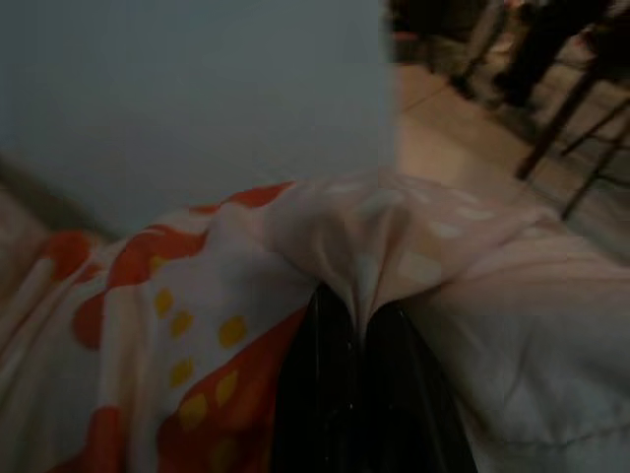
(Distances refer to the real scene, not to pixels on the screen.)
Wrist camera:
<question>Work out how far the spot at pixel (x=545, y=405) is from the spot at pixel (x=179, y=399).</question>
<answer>Around 85 mm, point to point.</answer>
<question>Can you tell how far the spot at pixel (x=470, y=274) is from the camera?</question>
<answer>Close to 99 mm.</answer>
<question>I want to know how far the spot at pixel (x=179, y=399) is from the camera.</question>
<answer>101 mm, roughly.</answer>
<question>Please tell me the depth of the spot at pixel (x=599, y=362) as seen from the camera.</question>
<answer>Around 78 mm.</answer>
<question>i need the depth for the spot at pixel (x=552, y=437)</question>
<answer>About 81 mm from the camera.</answer>
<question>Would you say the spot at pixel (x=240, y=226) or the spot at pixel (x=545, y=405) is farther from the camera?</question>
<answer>The spot at pixel (x=240, y=226) is further away.</answer>
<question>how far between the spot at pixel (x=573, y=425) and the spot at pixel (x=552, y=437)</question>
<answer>Estimated: 5 mm.</answer>
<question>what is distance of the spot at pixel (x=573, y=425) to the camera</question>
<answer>80 mm.</answer>
